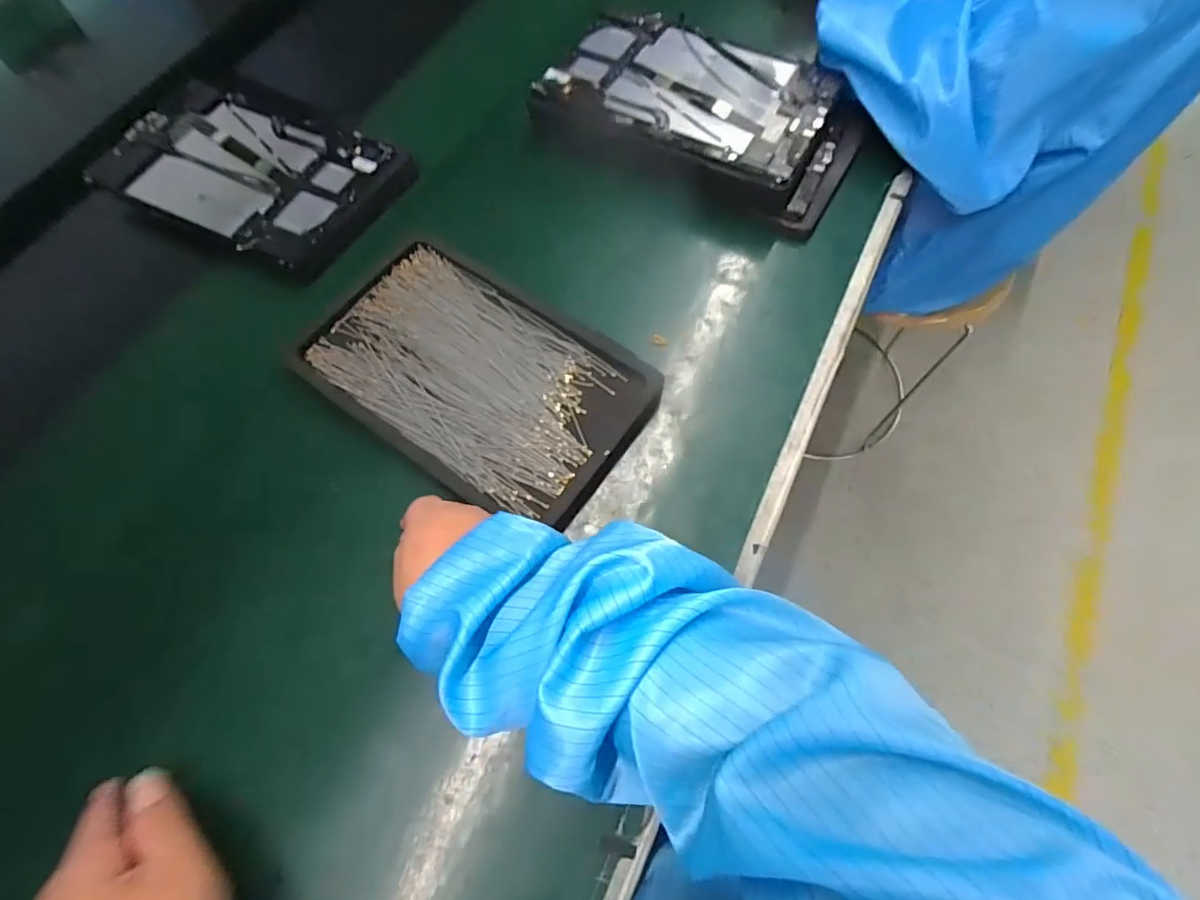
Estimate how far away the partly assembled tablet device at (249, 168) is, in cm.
49.1
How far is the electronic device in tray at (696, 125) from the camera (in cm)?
49.2
